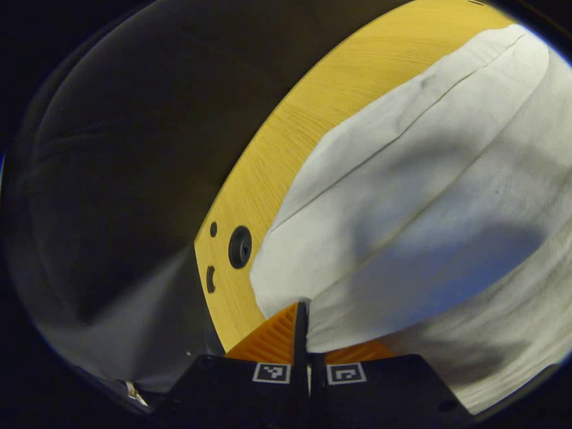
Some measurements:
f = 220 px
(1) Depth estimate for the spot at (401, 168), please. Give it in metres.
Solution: It's 0.110m away.
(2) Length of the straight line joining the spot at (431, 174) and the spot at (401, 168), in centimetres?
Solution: 2.0cm
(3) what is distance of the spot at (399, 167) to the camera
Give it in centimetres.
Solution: The camera is 11.1cm from the spot at (399, 167).
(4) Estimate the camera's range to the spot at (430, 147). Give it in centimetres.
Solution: Depth: 9.7cm.
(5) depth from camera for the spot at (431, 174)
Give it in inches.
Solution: It's 3.8in away.
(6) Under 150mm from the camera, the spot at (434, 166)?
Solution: Yes.
